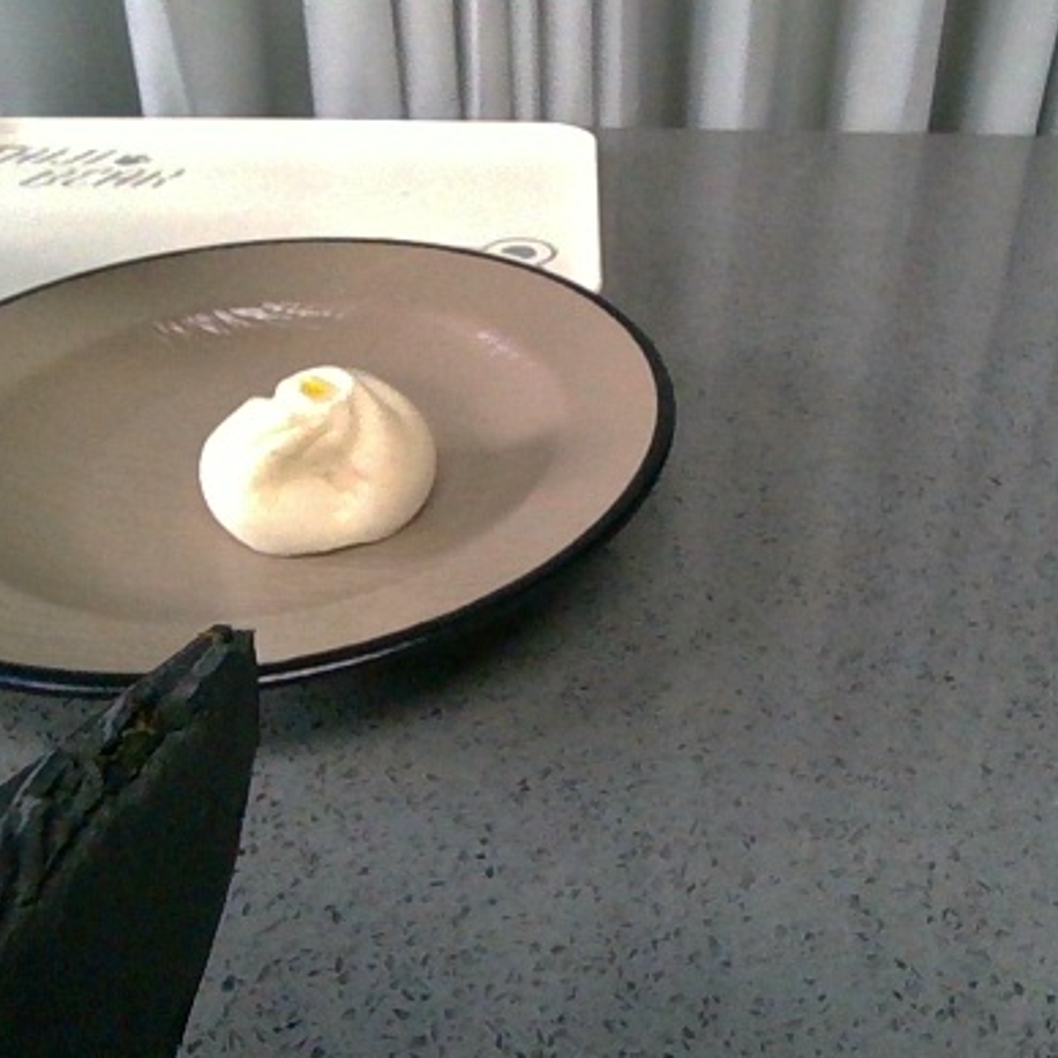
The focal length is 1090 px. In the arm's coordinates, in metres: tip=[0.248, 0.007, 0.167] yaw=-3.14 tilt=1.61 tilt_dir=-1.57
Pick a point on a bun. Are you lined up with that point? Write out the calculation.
Bun: at (312, 464)
Going straight down, the gripper lands: below the picture
Offset right in the picture ≈ -0.078 m
Offset up in the picture ≈ 0.149 m
Picture right, in the arm's axes = (cos(yaw), sin(yaw)) = (cos(-3.14), sin(-3.14)) = (-1.000, -0.002)
Picture up, in the arm's axes = (-sin(yaw), cos(yaw)) = (0.002, -1.000)
Move = offset right × picture right + offset up × picture up = -0.078 × (-1.000, -0.002) + 0.149 × (0.002, -1.000) = (0.078, -0.149) m
Goal = tip + move = (0.248, 0.007) + (0.078, -0.149) = (0.326, -0.142) m
Length of the move = √(0.078² + (-0.149)²) = 0.168 m
Lined up (within 0.02 m)? 0.168 ≥ 0.02, so no
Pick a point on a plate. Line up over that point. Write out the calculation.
Plate: at (42, 514)
Going straight down, the gripper lands: below the picture
Offset right in the picture ≈ -0.160 m
Offset up in the picture ≈ 0.168 m
Picture right, in the arm's axes = (cos(yaw), sin(yaw)) = (cos(-3.14), sin(-3.14)) = (-1.000, -0.002)
Picture up, in the arm's axes = (-sin(yaw), cos(yaw)) = (0.002, -1.000)
Move = offset right × picture right + offset up × picture up = -0.160 × (-1.000, -0.002) + 0.168 × (0.002, -1.000) = (0.160, -0.168) m
Goal = tip + move = (0.248, 0.007) + (0.160, -0.168) = (0.408, -0.161) m
Length of the move = √(0.160² + (-0.168)²) = 0.232 m
Lined up already (within 0.02 m)? 0.232 ≥ 0.02, so no
